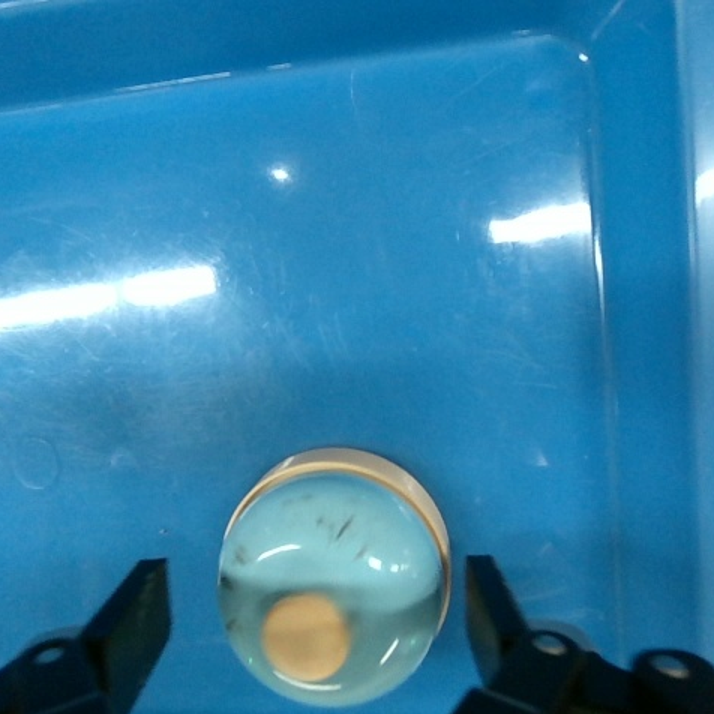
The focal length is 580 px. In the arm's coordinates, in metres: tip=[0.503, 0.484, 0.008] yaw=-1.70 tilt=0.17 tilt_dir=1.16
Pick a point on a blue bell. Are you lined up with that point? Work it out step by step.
Blue bell: pixel (333, 593)
Going straight down, the gripper lands at: (316, 573)
Offset right in the picture ≈ 0.010 m
Offset up in the picture ≈ 0.008 m (measured in the arm's xy plane; from this camera angle, the point appears below the landing spot)
Picture right, in the arm's axes = (cos(yaw), sin(yaw)) = (cos(-1.70), sin(-1.70)) = (-0.129, -0.992)
Picture up, in the arm's axes = (-sin(yaw), cos(yaw)) = (0.992, -0.129)
Move = offset right · picture right + offset up · picture up = 0.010 · (-0.129, -0.992) + 0.008 · (0.992, -0.129) = (0.007, -0.011) m
New position = tip + move = (0.503, 0.484) + (0.007, -0.011) = (0.510, 0.473) m
Length of the move = √(0.007² + (-0.011)²) = 0.013 m
Lined up (within 0.02 m)? 0.013 < 0.02, so yes
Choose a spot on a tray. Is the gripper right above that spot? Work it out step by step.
Tray: pixel (321, 225)
Going straight down, the gripper lands at: (316, 573)
Offset right in the picture ≈ 0.001 m
Offset up in the picture ≈ 0.098 m
Picture right, in the arm's axes = (cos(yaw), sin(yaw)) = (cos(-1.70), sin(-1.70)) = (-0.129, -0.992)
Picture up, in the arm's axes = (-sin(yaw), cos(yaw)) = (0.992, -0.129)
Move = offset right · picture right + offset up · picture up = 0.001 · (-0.129, -0.992) + 0.098 · (0.992, -0.129) = (0.097, -0.014) m
New position = tip + move = (0.503, 0.484) + (0.097, -0.014) = (0.600, 0.470) m
Length of the move = √(0.097² + (-0.014)²) = 0.098 m
Lined up (within 0.02 m)? 0.098 ≥ 0.02, so no
